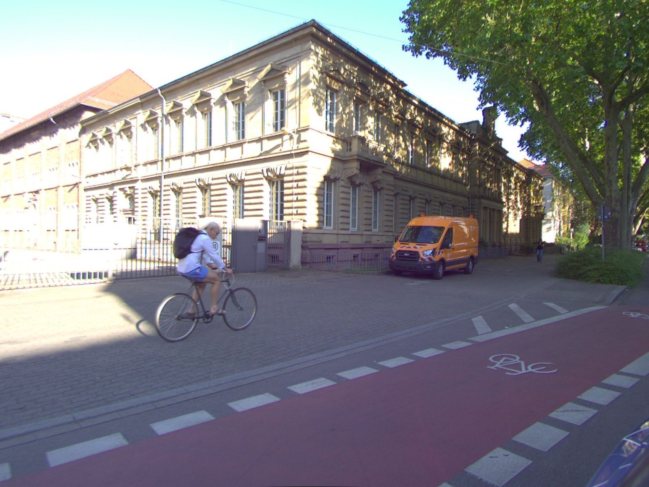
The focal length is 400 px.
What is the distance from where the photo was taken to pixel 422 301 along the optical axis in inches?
391

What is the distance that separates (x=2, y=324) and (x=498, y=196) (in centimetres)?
3845

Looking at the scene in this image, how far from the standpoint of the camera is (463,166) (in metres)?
33.8

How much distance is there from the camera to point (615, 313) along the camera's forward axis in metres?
8.86

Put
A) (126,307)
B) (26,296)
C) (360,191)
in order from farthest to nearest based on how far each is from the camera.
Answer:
(360,191)
(26,296)
(126,307)

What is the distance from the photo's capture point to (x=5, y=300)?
8095 mm

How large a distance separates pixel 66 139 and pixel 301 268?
29308 mm

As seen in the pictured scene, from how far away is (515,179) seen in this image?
4750 cm

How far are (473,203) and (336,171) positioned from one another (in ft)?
66.4

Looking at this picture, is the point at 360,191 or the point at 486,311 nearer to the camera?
the point at 486,311

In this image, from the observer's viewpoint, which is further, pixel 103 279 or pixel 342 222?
pixel 342 222

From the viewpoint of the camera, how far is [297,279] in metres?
13.4

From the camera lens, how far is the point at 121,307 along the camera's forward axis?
313 inches

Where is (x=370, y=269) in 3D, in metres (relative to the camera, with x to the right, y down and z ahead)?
(2.03, 1.10, 17.93)

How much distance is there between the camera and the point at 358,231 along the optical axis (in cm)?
2081

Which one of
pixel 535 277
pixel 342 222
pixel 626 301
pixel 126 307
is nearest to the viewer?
pixel 126 307

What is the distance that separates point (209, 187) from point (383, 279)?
12.5 meters

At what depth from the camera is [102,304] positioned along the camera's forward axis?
818 centimetres

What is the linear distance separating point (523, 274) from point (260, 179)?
40.8 feet

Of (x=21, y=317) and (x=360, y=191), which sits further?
(x=360, y=191)

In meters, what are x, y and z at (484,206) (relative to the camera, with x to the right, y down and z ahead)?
(14.45, -3.20, 36.74)

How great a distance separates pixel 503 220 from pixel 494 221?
214cm

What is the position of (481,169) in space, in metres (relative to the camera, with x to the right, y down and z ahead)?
(13.70, -6.21, 35.50)
